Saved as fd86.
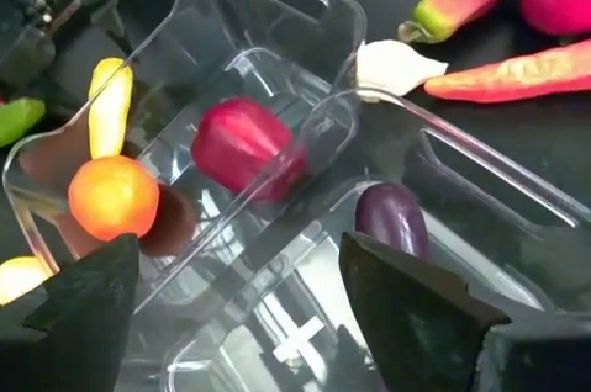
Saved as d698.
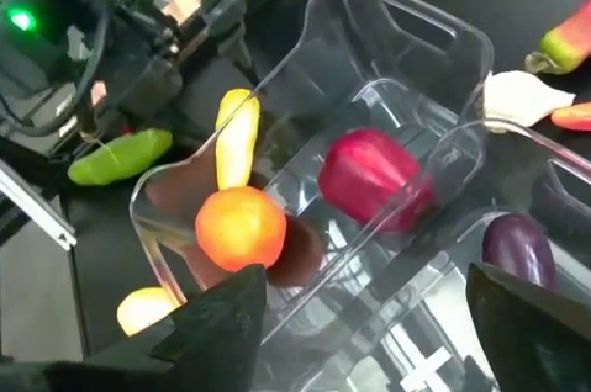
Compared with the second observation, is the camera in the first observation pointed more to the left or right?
right
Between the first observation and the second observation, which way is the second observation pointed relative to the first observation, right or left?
left
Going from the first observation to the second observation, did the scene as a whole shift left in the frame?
no
